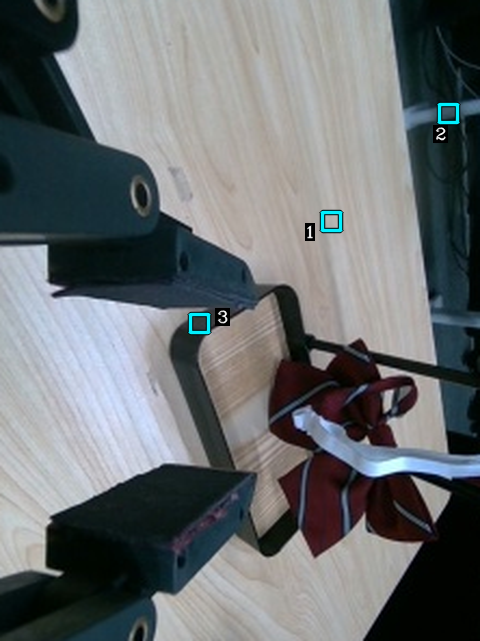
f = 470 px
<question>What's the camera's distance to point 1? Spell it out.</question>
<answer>Sixteen inches</answer>
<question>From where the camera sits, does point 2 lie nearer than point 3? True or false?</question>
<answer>False</answer>
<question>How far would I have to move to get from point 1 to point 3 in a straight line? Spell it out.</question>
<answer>Seven inches</answer>
